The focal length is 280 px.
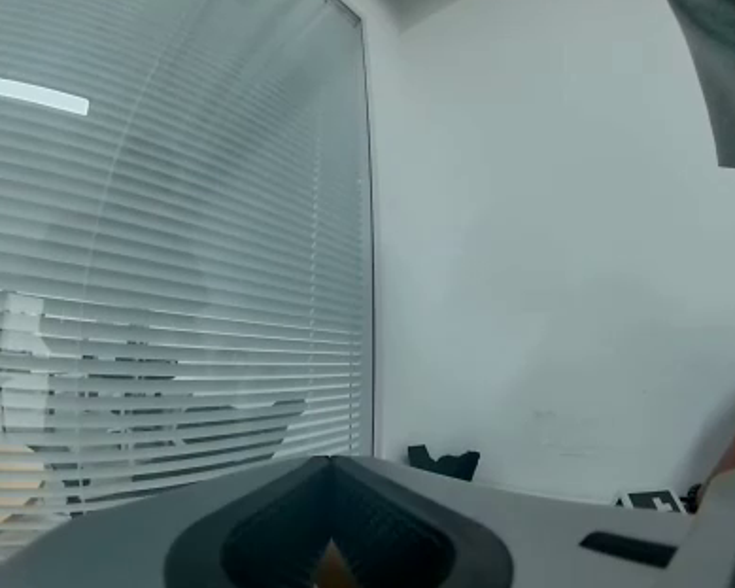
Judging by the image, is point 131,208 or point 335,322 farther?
point 335,322

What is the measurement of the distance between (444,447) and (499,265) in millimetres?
465

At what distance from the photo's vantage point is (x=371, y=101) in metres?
0.909

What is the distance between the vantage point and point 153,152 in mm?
344

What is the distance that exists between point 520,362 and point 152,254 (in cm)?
73.7

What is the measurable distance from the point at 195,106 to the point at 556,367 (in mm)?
890

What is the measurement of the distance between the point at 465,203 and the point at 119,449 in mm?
855

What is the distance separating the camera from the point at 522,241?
64.8cm

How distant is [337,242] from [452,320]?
0.338 metres

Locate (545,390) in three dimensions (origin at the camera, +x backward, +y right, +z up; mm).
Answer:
(-574, 404, -210)

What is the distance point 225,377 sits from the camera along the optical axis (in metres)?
0.394

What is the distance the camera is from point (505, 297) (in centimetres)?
64.9

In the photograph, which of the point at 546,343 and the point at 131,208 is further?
the point at 546,343

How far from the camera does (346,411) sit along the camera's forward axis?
0.603 metres

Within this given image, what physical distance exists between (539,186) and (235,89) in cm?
71.8

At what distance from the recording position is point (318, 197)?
62.8 cm

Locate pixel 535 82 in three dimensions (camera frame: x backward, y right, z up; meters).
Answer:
(-0.670, 0.488, 0.607)

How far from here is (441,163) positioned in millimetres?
775

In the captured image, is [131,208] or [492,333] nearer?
[131,208]

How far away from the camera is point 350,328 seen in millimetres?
652

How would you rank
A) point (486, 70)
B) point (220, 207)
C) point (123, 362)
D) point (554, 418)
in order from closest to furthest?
point (123, 362), point (220, 207), point (554, 418), point (486, 70)

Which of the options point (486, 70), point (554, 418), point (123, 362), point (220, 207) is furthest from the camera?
point (486, 70)

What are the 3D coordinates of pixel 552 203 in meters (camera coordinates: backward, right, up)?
(-0.624, 0.446, 0.222)
